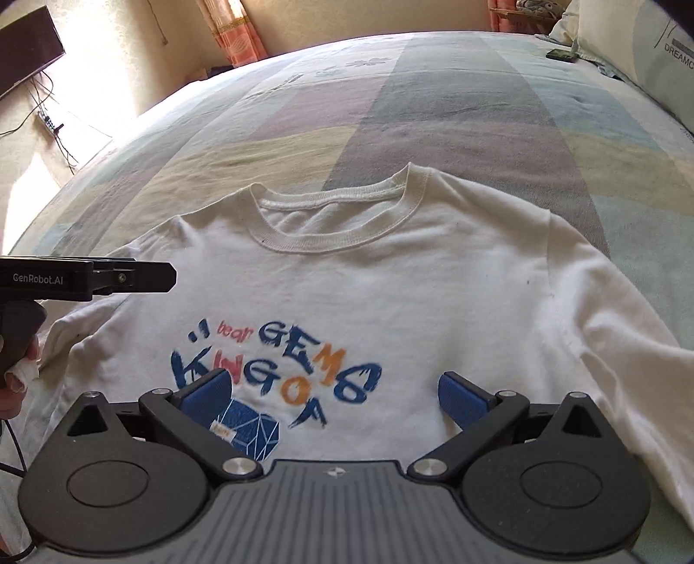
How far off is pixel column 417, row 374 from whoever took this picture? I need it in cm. Roughly 15.7 centimeters.
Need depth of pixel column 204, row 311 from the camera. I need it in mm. Approximately 230 millimeters.
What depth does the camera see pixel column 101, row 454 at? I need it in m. Maybe 0.049 meters.
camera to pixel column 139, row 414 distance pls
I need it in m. Approximately 0.074 meters.
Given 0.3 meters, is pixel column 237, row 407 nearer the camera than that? Yes
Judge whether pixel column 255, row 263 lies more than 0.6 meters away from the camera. No
